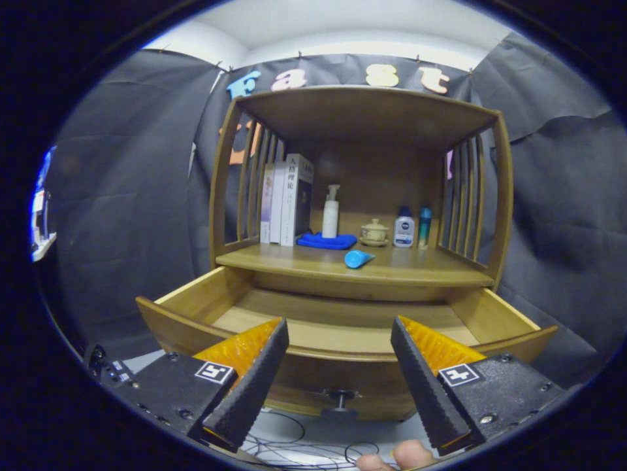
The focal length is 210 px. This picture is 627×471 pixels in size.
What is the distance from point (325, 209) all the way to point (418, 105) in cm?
42.5

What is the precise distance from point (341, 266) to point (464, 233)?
31.6 cm

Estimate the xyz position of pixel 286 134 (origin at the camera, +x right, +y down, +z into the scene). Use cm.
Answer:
(-9.6, -35.6, 57.8)

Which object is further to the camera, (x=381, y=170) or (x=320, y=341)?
(x=381, y=170)

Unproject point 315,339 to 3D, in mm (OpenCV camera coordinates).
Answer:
(-2, 196, 309)

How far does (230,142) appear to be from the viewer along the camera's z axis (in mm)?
360

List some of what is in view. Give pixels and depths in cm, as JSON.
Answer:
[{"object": "countertop stand books", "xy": [289, 199], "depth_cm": 52.5}, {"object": "teal bottle", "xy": [423, 227], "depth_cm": 58.1}, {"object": "small lidded pot", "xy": [373, 232], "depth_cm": 56.1}, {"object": "blue cloth", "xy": [328, 241], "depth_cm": 53.1}, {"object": "white pump bottle", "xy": [331, 213], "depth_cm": 61.9}]

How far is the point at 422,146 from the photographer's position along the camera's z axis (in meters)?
0.539

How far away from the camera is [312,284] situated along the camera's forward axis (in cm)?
47.1

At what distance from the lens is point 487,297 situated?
249mm

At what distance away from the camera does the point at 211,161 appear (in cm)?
102.4

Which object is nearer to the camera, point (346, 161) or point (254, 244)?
point (254, 244)

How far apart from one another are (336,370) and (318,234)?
1.759ft

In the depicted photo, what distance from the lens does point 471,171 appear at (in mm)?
370

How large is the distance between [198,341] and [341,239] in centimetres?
43.0

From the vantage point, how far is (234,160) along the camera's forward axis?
3.283 ft

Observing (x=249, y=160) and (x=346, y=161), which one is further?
(x=346, y=161)

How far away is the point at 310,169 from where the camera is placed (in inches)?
24.15
